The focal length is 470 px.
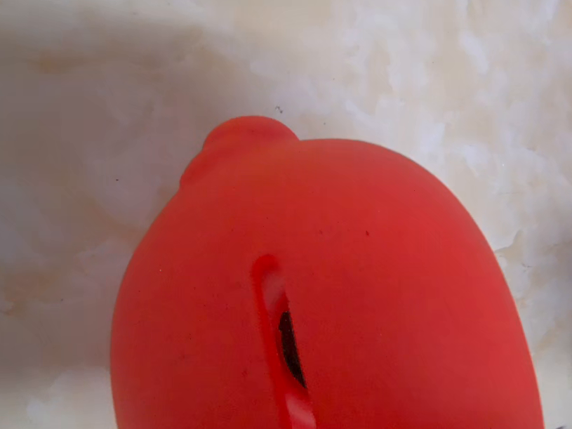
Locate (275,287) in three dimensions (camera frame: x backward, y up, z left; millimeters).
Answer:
(-89, -13, 1)

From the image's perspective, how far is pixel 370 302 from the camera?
0.265 feet

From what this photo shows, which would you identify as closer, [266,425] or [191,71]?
[266,425]

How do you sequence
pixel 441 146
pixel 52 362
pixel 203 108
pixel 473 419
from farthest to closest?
pixel 441 146
pixel 203 108
pixel 52 362
pixel 473 419

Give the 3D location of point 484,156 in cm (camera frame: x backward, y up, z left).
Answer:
(-25.9, 3.0, -11.4)

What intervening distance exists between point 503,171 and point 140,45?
0.653 ft

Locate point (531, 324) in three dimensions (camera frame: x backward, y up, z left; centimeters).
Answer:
(-25.8, -6.0, -14.5)

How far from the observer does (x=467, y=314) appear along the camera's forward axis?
82mm

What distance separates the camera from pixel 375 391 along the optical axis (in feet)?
0.253

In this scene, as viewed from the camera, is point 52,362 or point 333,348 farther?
point 52,362

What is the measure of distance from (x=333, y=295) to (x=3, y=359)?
126mm

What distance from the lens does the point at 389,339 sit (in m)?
0.079

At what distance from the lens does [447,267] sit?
8.5 centimetres

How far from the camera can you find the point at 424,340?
0.257 feet

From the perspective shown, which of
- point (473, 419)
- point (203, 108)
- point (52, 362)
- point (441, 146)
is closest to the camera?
point (473, 419)

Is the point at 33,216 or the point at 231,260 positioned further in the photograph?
the point at 33,216

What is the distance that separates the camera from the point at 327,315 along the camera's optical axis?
0.268 ft

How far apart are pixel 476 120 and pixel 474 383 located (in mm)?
212

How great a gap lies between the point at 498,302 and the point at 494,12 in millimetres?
246

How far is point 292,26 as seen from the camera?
219 millimetres

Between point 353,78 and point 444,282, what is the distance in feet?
0.534

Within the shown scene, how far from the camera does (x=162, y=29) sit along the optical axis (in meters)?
0.194

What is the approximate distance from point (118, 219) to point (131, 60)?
5.6 cm
